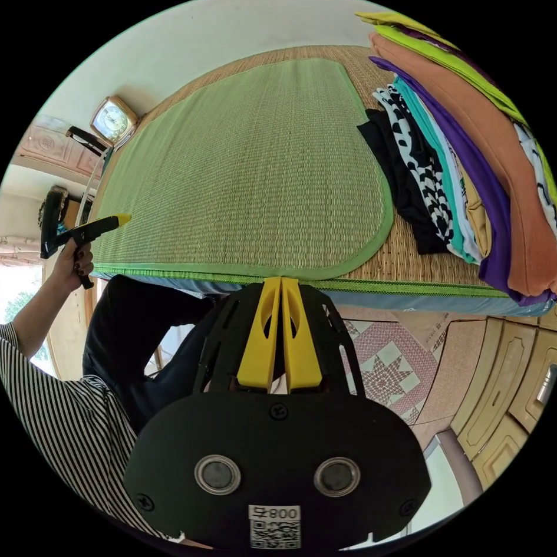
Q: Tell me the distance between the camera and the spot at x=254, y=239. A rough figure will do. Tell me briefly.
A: The spot at x=254, y=239 is at a depth of 23 cm.
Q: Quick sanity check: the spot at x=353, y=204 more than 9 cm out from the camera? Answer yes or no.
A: Yes.
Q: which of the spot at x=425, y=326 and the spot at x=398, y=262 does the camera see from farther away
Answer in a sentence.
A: Of the spot at x=425, y=326 and the spot at x=398, y=262, the camera is farther from the spot at x=425, y=326.
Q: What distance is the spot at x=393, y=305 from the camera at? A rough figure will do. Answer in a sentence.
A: The spot at x=393, y=305 has a depth from the camera of 23 cm.
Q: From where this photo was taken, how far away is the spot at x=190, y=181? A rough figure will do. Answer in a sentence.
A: As far as I can tell, the spot at x=190, y=181 is 29 cm from the camera.
